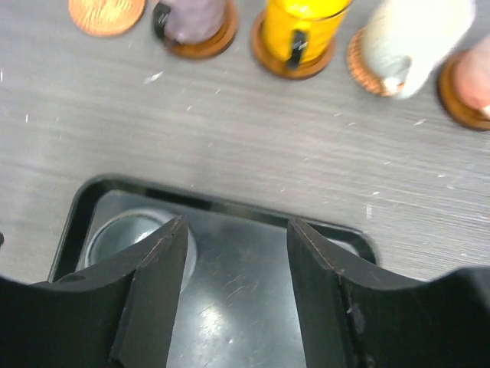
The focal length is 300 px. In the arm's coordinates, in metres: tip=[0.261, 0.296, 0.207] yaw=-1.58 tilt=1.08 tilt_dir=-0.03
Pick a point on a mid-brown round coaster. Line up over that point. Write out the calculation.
Mid-brown round coaster: pixel (308, 69)
Where the gripper would land: (233, 238)
Error right in the picture ≈ 0.093 m
Error up in the picture ≈ 0.206 m
Picture right, in the arm's axes = (cos(yaw), sin(yaw)) = (cos(-1.58), sin(-1.58)) = (-0.009, -1.000)
Picture up, in the arm's axes = (-sin(yaw), cos(yaw)) = (1.000, -0.009)
Move = error right × picture right + error up × picture up = 0.093 × (-0.009, -1.000) + 0.206 × (1.000, -0.009) = (0.205, -0.095) m
Goal = tip + move = (0.261, 0.296) + (0.205, -0.095) = (0.466, 0.201) m
Length of the move = √(0.205² + (-0.095)²) = 0.226 m
Lined up already (within 0.02 m)? 0.226 ≥ 0.02, so no
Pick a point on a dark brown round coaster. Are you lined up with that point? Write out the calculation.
Dark brown round coaster: pixel (211, 47)
Where the gripper would land: (233, 238)
Error right in the picture ≈ -0.028 m
Error up in the picture ≈ 0.233 m
Picture right, in the arm's axes = (cos(yaw), sin(yaw)) = (cos(-1.58), sin(-1.58)) = (-0.009, -1.000)
Picture up, in the arm's axes = (-sin(yaw), cos(yaw)) = (1.000, -0.009)
Move = error right × picture right + error up × picture up = -0.028 × (-0.009, -1.000) + 0.233 × (1.000, -0.009) = (0.233, 0.026) m
Goal = tip + move = (0.261, 0.296) + (0.233, 0.026) = (0.494, 0.322) m
Length of the move = √(0.233² + 0.026²) = 0.234 m
Lined up (within 0.02 m)? 0.234 ≥ 0.02, so no
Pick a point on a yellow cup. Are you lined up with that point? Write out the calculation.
Yellow cup: pixel (300, 27)
Where the gripper would land: (233, 238)
Error right in the picture ≈ 0.066 m
Error up in the picture ≈ 0.206 m
Picture right, in the arm's axes = (cos(yaw), sin(yaw)) = (cos(-1.58), sin(-1.58)) = (-0.009, -1.000)
Picture up, in the arm's axes = (-sin(yaw), cos(yaw)) = (1.000, -0.009)
Move = error right × picture right + error up × picture up = 0.066 × (-0.009, -1.000) + 0.206 × (1.000, -0.009) = (0.205, -0.068) m
Goal = tip + move = (0.261, 0.296) + (0.205, -0.068) = (0.466, 0.228) m
Length of the move = √(0.205² + (-0.068)²) = 0.216 m
Lined up (within 0.02 m)? 0.216 ≥ 0.02, so no
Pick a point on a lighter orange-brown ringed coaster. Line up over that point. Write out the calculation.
Lighter orange-brown ringed coaster: pixel (102, 18)
Where the gripper would land: (233, 238)
Error right in the picture ≈ -0.170 m
Error up in the picture ≈ 0.275 m
Picture right, in the arm's axes = (cos(yaw), sin(yaw)) = (cos(-1.58), sin(-1.58)) = (-0.009, -1.000)
Picture up, in the arm's axes = (-sin(yaw), cos(yaw)) = (1.000, -0.009)
Move = error right × picture right + error up × picture up = -0.170 × (-0.009, -1.000) + 0.275 × (1.000, -0.009) = (0.277, 0.168) m
Goal = tip + move = (0.261, 0.296) + (0.277, 0.168) = (0.538, 0.464) m
Length of the move = √(0.277² + 0.168²) = 0.324 m
Lined up already (within 0.02 m)? 0.324 ≥ 0.02, so no
